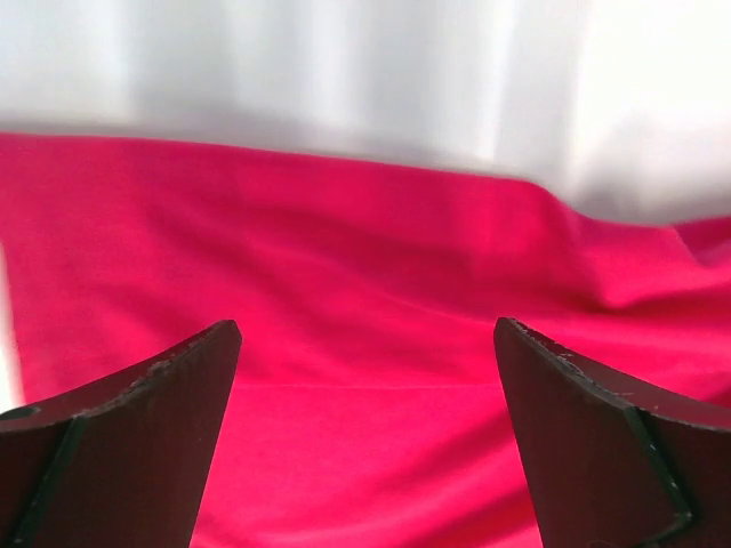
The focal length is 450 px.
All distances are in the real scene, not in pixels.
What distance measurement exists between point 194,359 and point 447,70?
4.49 inches

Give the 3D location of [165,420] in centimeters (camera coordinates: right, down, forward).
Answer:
(-4.4, 3.1, 9.6)

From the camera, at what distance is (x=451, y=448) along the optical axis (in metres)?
0.197

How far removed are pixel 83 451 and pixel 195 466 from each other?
0.158ft

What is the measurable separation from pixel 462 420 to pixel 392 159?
114 mm

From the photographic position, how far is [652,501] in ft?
0.222

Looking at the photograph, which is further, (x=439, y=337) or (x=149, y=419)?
(x=439, y=337)

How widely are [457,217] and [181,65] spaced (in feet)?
0.336

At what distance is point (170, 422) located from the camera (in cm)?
9.9

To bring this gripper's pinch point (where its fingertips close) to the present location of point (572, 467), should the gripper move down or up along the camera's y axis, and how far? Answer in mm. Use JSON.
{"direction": "down", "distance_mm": 22}

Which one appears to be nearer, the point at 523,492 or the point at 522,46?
the point at 522,46

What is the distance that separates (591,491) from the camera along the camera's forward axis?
3.39 inches

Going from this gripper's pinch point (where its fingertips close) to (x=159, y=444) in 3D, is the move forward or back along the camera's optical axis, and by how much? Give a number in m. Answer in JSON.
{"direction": "back", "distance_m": 0.056}

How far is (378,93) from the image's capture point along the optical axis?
14.3 centimetres

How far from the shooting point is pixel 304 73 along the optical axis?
0.460ft

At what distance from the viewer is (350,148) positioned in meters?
0.149

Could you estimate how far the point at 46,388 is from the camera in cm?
18.3

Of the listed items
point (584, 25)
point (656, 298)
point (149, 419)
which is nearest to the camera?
point (149, 419)

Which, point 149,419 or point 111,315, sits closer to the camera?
point 149,419

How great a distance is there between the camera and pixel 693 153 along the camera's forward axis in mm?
151

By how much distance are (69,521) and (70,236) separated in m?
0.121

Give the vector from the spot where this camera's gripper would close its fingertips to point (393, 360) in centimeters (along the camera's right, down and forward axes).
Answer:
(1.1, 1.5, 3.0)

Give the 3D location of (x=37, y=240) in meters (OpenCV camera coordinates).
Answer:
(-0.119, -0.013, 0.159)

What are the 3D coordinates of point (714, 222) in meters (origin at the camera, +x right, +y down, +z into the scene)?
(0.126, -0.020, 0.161)

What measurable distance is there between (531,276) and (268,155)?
0.103 m

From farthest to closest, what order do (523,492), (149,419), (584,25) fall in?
1. (523,492)
2. (584,25)
3. (149,419)

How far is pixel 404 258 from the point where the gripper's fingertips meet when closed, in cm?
3.1
